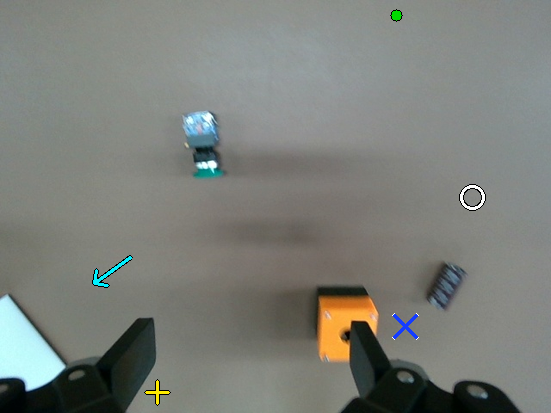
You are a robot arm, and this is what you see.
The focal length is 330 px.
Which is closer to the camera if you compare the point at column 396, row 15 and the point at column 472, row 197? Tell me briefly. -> That would be the point at column 396, row 15.
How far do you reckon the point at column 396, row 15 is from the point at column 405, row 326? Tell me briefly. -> I'd say 16.9 inches.
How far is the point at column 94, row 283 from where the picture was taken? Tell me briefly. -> It's 19.1 inches away.
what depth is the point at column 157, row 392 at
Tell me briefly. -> 21.3 inches from the camera.
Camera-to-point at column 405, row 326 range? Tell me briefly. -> Around 20.0 inches.
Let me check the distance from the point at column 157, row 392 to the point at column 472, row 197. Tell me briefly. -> Somewhere around 22.4 inches.
